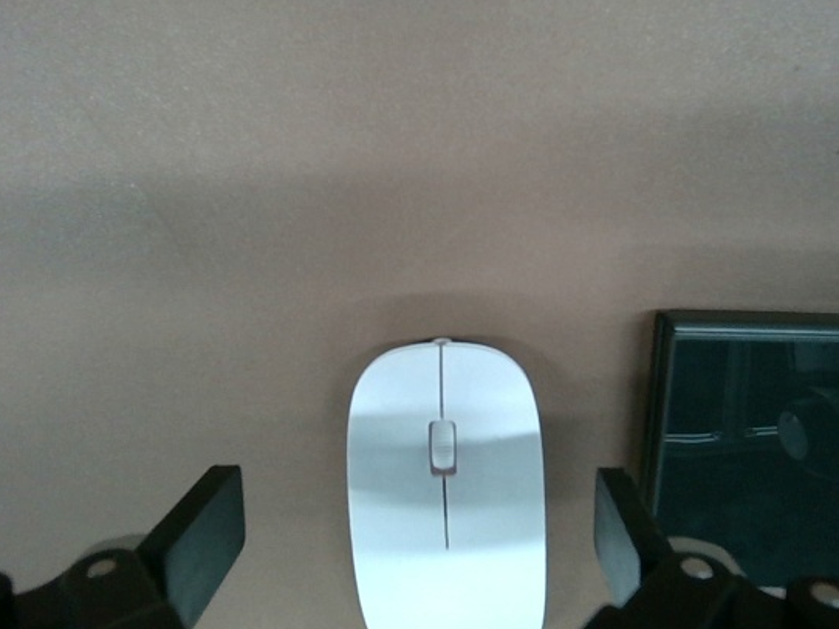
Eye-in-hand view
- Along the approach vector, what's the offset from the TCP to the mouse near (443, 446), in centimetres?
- 0.6 centimetres ahead.
